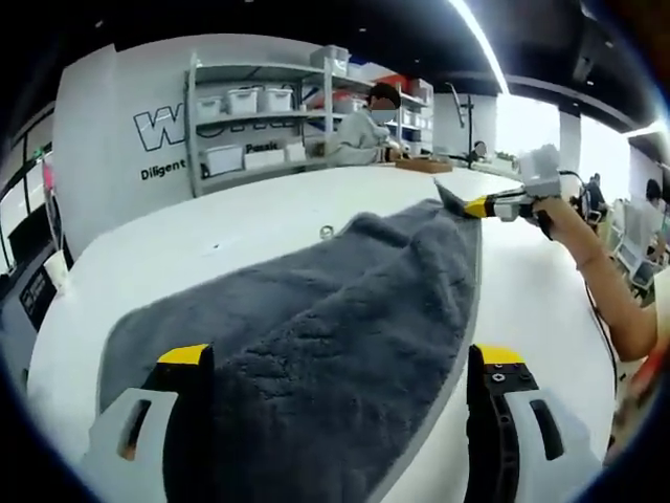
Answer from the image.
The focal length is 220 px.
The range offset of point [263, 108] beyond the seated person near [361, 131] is 422 mm.
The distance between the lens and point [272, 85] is 2155 mm.
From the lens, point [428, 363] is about 142 mm away.
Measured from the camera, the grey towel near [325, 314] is 177 mm away.
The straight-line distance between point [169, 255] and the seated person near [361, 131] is 1404 mm.
